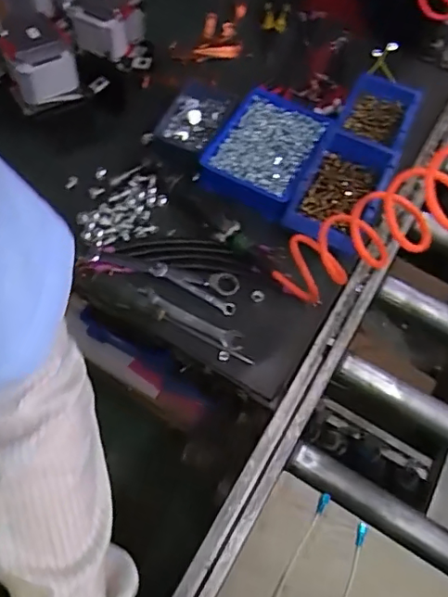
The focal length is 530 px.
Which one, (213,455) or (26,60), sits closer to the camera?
(26,60)

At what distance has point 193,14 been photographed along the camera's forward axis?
115.6cm

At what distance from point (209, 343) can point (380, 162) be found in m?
0.37

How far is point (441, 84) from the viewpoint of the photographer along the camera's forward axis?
95.9 centimetres

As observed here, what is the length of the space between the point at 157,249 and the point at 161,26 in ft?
2.55

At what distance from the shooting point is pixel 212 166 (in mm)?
771

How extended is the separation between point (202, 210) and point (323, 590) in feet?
1.63

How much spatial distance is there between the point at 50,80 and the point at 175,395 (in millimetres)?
608

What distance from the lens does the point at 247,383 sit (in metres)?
0.69

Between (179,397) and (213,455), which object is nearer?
(179,397)

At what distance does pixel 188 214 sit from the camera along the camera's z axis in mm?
777

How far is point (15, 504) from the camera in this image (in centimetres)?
31.7

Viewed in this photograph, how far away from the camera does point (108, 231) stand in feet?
2.49

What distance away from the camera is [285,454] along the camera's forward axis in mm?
666

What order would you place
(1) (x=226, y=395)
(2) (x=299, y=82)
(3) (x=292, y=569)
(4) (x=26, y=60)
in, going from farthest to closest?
(1) (x=226, y=395) → (2) (x=299, y=82) → (4) (x=26, y=60) → (3) (x=292, y=569)

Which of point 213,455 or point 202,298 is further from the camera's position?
point 213,455

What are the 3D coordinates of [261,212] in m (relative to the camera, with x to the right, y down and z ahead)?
(0.054, -0.128, 0.777)

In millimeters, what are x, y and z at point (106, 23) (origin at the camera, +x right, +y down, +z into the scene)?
(-176, -410, 756)

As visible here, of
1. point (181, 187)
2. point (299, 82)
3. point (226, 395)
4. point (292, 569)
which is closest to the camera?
point (292, 569)

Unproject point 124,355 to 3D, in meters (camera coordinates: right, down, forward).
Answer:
(-0.200, 0.112, 1.056)

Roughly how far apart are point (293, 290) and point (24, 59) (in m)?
0.48

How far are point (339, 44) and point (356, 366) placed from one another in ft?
1.93

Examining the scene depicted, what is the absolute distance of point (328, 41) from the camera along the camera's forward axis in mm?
952
